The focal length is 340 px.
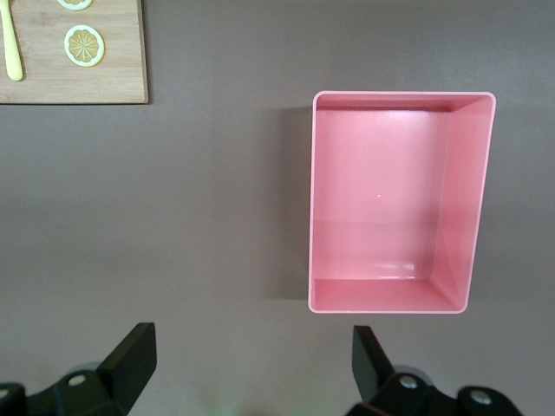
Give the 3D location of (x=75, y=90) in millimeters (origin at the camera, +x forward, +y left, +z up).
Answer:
(525, 322, 188)

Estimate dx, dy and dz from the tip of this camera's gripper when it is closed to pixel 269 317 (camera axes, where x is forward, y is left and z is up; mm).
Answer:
(458, 8, -141)

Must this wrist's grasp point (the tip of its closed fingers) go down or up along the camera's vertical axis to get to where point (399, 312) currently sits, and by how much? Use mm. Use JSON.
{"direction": "down", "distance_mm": 96}

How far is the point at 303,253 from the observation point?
59.3 centimetres

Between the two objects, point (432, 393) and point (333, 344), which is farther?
point (333, 344)

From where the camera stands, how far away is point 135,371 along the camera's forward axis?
128mm

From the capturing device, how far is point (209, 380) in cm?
65.4

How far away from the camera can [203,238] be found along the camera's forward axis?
0.59 metres

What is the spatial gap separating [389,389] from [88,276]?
2.092ft

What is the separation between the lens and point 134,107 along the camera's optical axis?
54.2 cm

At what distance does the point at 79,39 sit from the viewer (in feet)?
1.66

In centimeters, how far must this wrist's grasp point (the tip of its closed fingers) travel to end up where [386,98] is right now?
41.1

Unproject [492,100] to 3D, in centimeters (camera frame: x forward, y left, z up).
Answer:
(43.7, -27.9, 14.3)

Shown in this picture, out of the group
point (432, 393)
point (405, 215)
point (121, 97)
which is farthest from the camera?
point (405, 215)

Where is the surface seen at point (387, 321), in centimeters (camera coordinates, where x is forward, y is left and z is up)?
(62.2, -20.0, -20.9)

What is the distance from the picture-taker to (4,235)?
0.59 meters

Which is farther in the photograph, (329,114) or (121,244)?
(121,244)

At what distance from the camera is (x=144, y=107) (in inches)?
21.32

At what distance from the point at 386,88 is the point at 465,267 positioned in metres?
0.30

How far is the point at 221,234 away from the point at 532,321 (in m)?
0.59

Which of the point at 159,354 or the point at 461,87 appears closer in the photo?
the point at 461,87

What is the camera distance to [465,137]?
0.51 meters

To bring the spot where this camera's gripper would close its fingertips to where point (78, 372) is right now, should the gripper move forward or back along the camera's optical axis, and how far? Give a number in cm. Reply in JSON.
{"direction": "back", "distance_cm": 5.5}

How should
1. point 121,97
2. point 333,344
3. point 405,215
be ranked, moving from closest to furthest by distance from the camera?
point 121,97
point 405,215
point 333,344

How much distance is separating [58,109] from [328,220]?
48.3cm

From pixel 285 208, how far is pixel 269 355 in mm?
291

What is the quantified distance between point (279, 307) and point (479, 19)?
0.57 meters
